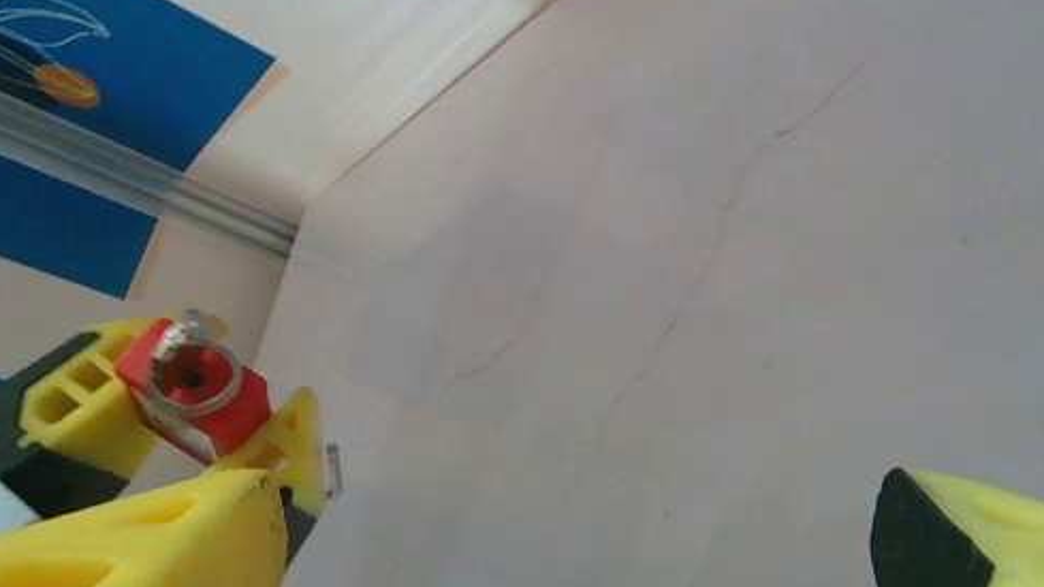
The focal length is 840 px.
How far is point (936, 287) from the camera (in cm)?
27.6
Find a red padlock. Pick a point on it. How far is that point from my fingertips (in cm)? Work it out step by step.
Where the fingertips would meet: at (582, 515), depth ≈ 9.4 cm
Red padlock: at (197, 395), depth ≈ 23.6 cm
Forward = object depth - fingertip depth = 23.6 - 9.4 = 14.2 cm
Right of the fingertips ≈ -10.7 cm
Down from the fingertips ≈ 1.7 cm
Straight-line distance = sqrt(forward^2 + right^2 + down^2) = sqrt(14.2^2 + (-10.7)^2 + 1.7^2) = 17.9 cm
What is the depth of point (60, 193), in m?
0.84
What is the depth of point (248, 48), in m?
0.72
